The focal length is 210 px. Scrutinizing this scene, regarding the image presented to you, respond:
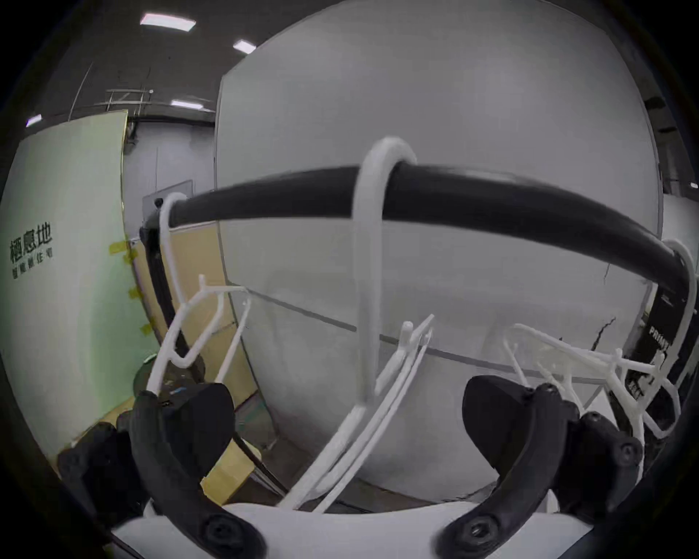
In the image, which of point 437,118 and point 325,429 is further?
point 325,429

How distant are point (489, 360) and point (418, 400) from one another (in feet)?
0.649

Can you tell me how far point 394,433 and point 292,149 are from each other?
2.561 feet

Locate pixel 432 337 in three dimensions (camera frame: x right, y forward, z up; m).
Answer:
(0.153, 0.357, -0.107)

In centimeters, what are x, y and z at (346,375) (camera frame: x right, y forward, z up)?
(-0.8, 50.0, -24.6)

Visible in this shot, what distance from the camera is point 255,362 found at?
0.747 m

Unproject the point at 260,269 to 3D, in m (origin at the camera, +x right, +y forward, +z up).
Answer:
(-0.236, 0.519, 0.027)

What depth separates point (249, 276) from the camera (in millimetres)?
556

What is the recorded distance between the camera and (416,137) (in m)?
0.261

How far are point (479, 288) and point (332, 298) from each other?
0.936ft

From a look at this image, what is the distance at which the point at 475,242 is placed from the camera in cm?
27.6

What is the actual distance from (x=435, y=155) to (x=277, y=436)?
1.626 metres

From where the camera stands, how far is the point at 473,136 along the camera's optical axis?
8.73 inches

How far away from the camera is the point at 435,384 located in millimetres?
384

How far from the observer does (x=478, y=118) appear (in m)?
0.206

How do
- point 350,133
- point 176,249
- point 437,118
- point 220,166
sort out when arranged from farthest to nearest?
point 176,249 → point 220,166 → point 350,133 → point 437,118

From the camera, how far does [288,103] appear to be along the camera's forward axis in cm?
32.8

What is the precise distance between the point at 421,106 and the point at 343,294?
0.374 m

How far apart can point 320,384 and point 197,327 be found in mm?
931

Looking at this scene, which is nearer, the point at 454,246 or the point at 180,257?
the point at 454,246

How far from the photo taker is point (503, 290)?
274 mm

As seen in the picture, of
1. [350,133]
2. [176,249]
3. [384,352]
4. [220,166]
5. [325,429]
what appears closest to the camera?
[350,133]

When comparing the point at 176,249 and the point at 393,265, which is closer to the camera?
the point at 393,265
